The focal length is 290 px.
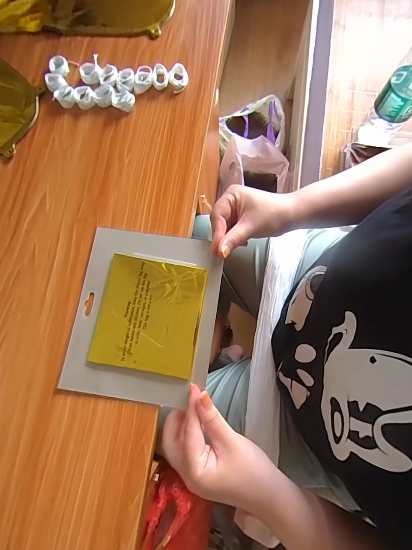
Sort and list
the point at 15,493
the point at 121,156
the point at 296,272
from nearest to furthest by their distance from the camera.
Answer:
1. the point at 15,493
2. the point at 121,156
3. the point at 296,272

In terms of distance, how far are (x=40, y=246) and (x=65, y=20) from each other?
371 millimetres

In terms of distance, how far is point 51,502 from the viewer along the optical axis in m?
0.300

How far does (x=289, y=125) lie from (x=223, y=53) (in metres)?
0.408

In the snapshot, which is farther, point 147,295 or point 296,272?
point 296,272

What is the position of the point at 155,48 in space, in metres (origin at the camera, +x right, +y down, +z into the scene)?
(-0.075, -0.334, 0.424)

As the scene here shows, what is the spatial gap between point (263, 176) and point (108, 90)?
2.416 feet

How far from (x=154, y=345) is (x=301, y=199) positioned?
248 millimetres

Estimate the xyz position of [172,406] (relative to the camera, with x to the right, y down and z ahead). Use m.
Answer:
(-0.036, 0.141, 0.308)

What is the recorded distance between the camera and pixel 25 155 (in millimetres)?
392

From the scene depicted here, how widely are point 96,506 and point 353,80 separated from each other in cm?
132.7

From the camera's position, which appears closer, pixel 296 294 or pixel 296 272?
pixel 296 294

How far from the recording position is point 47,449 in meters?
0.316

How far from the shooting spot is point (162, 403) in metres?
0.310

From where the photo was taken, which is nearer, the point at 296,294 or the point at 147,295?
the point at 147,295

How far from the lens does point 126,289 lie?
1.104ft

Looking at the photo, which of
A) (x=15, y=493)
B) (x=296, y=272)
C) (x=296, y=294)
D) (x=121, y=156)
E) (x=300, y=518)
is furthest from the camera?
(x=296, y=272)

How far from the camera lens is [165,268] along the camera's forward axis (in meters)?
0.342

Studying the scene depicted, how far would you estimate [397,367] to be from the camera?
22.4cm

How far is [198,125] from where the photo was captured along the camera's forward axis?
39.4 cm

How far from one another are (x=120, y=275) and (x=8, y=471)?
0.240 meters

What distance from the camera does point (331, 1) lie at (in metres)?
0.870

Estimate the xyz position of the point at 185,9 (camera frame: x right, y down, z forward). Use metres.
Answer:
(-0.030, -0.397, 0.430)
